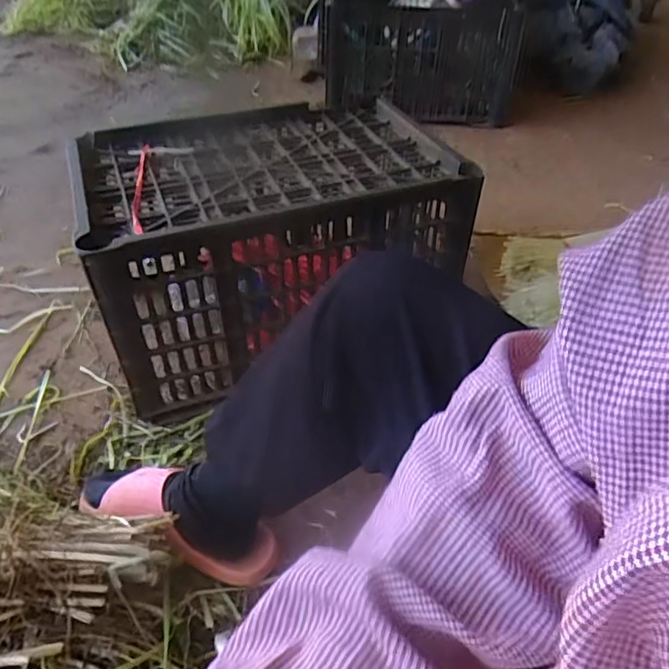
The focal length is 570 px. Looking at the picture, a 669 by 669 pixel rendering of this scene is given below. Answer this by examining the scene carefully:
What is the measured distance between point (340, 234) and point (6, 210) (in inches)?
35.97

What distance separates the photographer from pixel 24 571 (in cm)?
50.5

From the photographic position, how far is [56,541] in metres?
0.52

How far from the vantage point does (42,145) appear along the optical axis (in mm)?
1518

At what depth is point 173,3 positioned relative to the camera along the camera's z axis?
1893mm

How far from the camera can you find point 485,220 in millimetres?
1358

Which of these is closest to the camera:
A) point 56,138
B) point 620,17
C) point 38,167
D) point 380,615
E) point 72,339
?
point 380,615

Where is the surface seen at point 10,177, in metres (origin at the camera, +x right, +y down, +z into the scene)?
(-0.751, -0.364, 1.329)

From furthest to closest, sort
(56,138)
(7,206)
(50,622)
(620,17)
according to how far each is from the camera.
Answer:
(620,17)
(56,138)
(7,206)
(50,622)

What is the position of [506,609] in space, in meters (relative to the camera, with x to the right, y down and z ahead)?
(0.073, 0.116, 0.242)

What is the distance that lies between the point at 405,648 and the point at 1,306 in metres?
0.98

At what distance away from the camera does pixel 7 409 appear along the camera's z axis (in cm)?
79.8

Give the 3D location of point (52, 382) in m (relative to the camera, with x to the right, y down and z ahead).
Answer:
(-0.415, 0.071, 0.843)

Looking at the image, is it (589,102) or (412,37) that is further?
(589,102)

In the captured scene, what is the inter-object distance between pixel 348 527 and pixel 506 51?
1384 mm

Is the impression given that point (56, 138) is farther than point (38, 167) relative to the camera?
Yes

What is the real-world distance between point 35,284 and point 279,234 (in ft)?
1.90

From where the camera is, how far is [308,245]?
2.349ft

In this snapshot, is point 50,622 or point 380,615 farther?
point 50,622

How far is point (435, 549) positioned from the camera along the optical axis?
0.829 feet

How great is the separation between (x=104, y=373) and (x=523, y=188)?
99.7cm

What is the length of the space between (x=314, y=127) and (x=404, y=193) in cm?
26.6

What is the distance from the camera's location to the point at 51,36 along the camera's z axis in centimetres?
212.1
